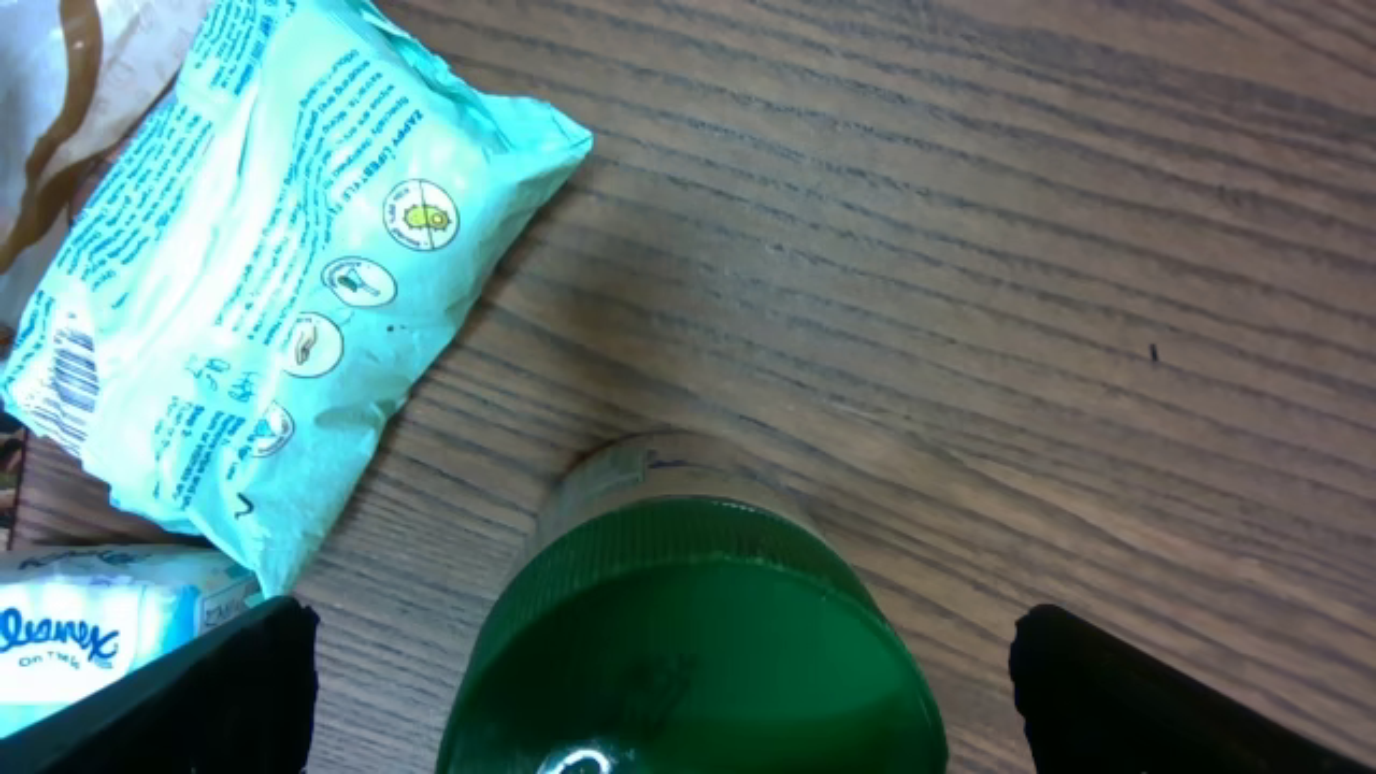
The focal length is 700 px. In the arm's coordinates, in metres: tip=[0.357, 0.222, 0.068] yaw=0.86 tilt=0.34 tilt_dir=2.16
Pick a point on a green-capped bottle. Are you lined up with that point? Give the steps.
Green-capped bottle: pixel (691, 652)
Spot straight below the gripper: (680, 639)
Gap right in the image ≈ 0.000 m
Gap up in the image ≈ 0.004 m
Image right, in the arm's axes = (cos(yaw), sin(yaw)) = (cos(0.86), sin(0.86)) = (0.652, 0.758)
Image up, in the arm's axes = (-sin(yaw), cos(yaw)) = (-0.758, 0.652)
Move = gap right × image right + gap up × image up = 0.000 × (0.652, 0.758) + 0.004 × (-0.758, 0.652) = (-0.003, 0.003) m
Goal = tip + move = (0.357, 0.222) + (-0.003, 0.003) = (0.354, 0.225) m
Length of the move = √((-0.003)² + 0.003²) = 0.004 m
Lined up (within 0.02 m)? 0.004 < 0.02, so yes
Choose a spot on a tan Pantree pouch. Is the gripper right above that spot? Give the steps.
Tan Pantree pouch: pixel (93, 52)
Spot straight below the gripper: (680, 639)
Gap right in the image ≈ -0.113 m
Gap up in the image ≈ 0.096 m
Image right, in the arm's axes = (cos(yaw), sin(yaw)) = (cos(0.86), sin(0.86)) = (0.652, 0.758)
Image up, in the arm's axes = (-sin(yaw), cos(yaw)) = (-0.758, 0.652)
Move = gap right × image right + gap up × image up = -0.113 × (0.652, 0.758) + 0.096 × (-0.758, 0.652) = (-0.146, -0.023) m
Goal = tip + move = (0.357, 0.222) + (-0.146, -0.023) = (0.211, 0.199) m
Length of the move = √((-0.146)² + (-0.023)²) = 0.148 m
Lined up (within 0.02 m)? 0.148 ≥ 0.02, so no
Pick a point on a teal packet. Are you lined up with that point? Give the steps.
Teal packet: pixel (323, 192)
Spot straight below the gripper: (680, 639)
Gap right in the image ≈ -0.060 m
Gap up in the image ≈ 0.065 m
Image right, in the arm's axes = (cos(yaw), sin(yaw)) = (cos(0.86), sin(0.86)) = (0.652, 0.758)
Image up, in the arm's axes = (-sin(yaw), cos(yaw)) = (-0.758, 0.652)
Move = gap right × image right + gap up × image up = -0.060 × (0.652, 0.758) + 0.065 × (-0.758, 0.652) = (-0.088, -0.003) m
Goal = tip + move = (0.357, 0.222) + (-0.088, -0.003) = (0.269, 0.219) m
Length of the move = √((-0.088)² + (-0.003)²) = 0.088 m
Lined up (within 0.02 m)? 0.088 ≥ 0.02, so no
